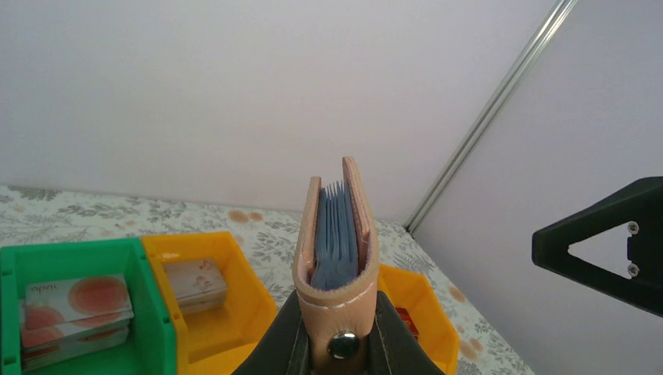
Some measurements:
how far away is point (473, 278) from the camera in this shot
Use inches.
I'd say 34.3 inches.
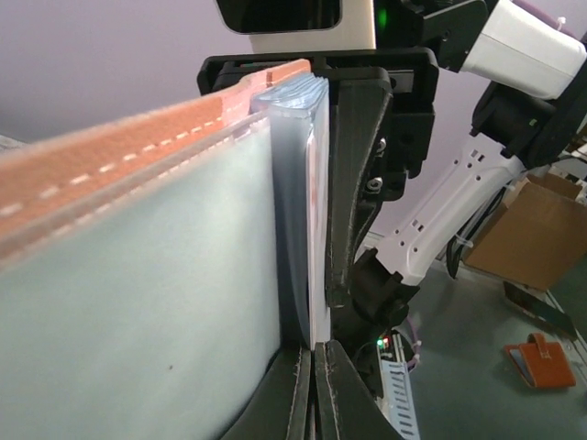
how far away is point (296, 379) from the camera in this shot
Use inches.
I'd say 2.9 inches.
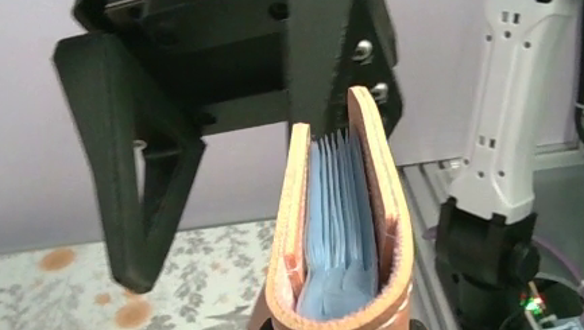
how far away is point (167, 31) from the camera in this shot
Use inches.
I'd say 7.3 inches.
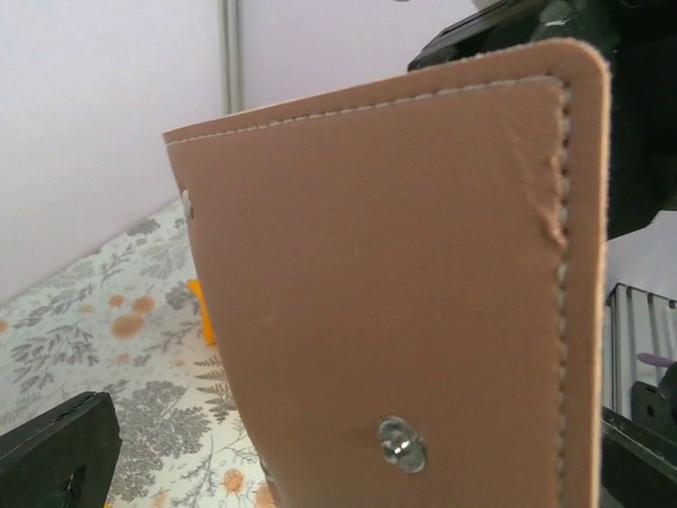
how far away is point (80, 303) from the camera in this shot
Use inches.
I'd say 23.4 inches.
